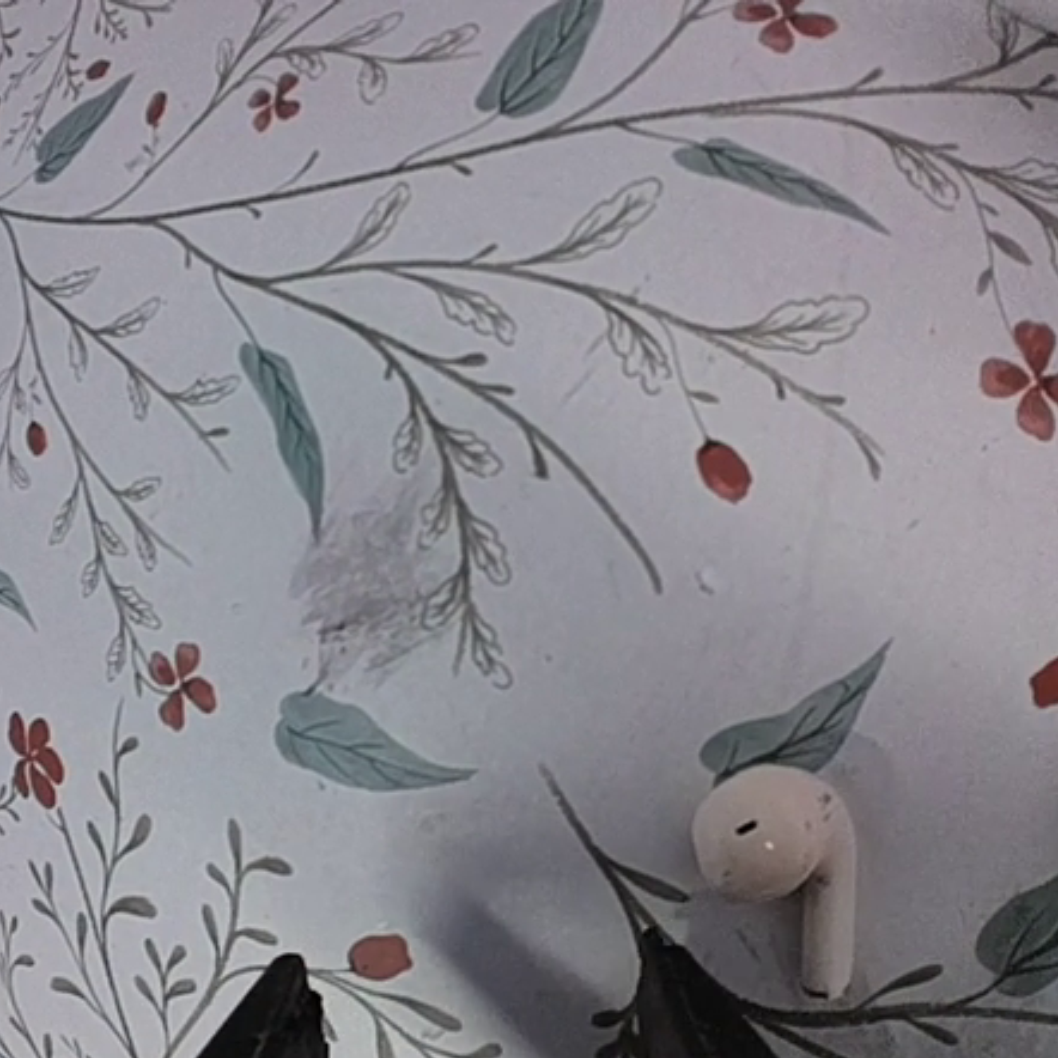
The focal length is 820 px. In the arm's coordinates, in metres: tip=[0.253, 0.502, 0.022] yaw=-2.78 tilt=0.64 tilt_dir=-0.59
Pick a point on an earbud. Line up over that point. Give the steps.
Earbud: pixel (776, 836)
Spot straight below the gripper: (512, 954)
Offset right in the image: about 0.036 m
Offset up in the image: about 0.022 m
Image right, in the arm's axes = (cos(yaw), sin(yaw)) = (cos(-2.78), sin(-2.78)) = (-0.935, -0.354)
Image up, in the arm's axes = (-sin(yaw), cos(yaw)) = (0.354, -0.935)
Move = offset right * image right + offset up * image up = 0.036 * (-0.935, -0.354) + 0.022 * (0.354, -0.935) = (-0.026, -0.033) m
Target = tip + move = (0.253, 0.502) + (-0.026, -0.033) = (0.227, 0.469) m
Distance to move = sqrt((-0.026)^2 + (-0.033)^2) = 0.042 m
Lined up to begin with (within 0.02 m)? 0.042 >= 0.02, so no
